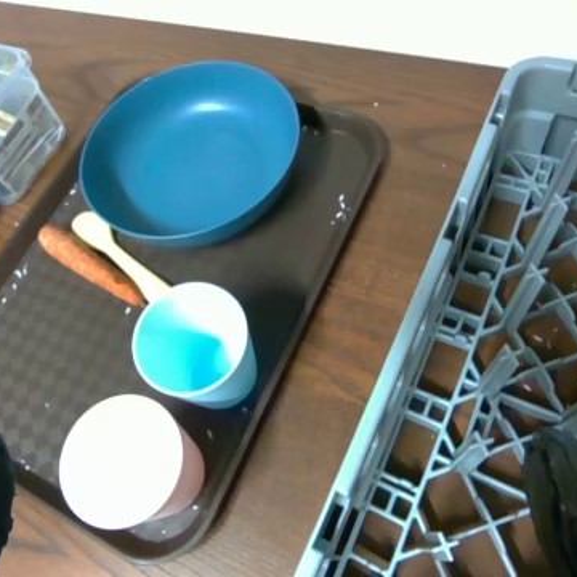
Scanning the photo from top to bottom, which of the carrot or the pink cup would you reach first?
The carrot

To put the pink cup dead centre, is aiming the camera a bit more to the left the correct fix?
Yes

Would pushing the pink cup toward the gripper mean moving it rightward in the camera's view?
Yes

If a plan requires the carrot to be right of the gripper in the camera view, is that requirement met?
No

